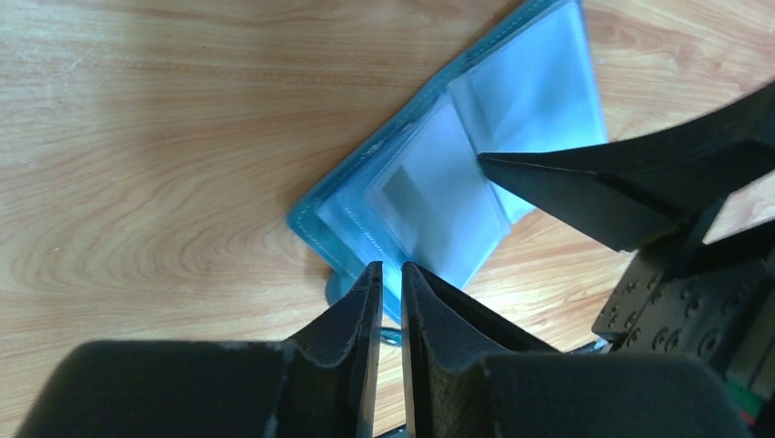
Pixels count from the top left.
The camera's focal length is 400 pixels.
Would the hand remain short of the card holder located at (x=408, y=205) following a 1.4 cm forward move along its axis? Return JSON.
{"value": true}

